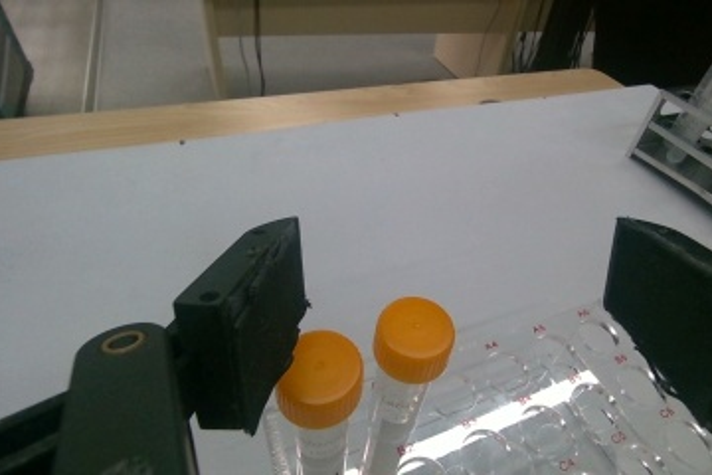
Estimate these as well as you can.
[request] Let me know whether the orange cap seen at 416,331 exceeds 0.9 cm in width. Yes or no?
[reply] Yes
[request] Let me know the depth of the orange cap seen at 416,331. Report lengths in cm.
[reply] Approximately 11.1 cm
